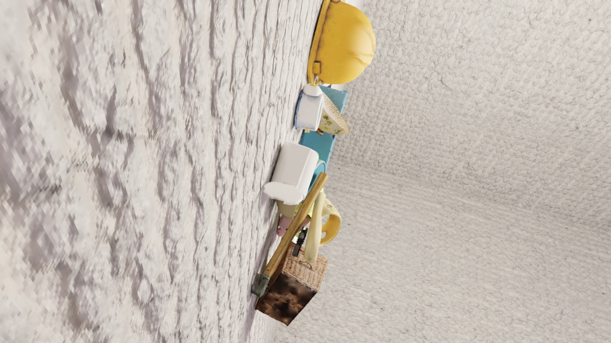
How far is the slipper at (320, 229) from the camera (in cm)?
110.1
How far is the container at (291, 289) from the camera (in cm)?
114.8
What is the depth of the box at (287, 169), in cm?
81.6
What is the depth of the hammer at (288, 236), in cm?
103.8
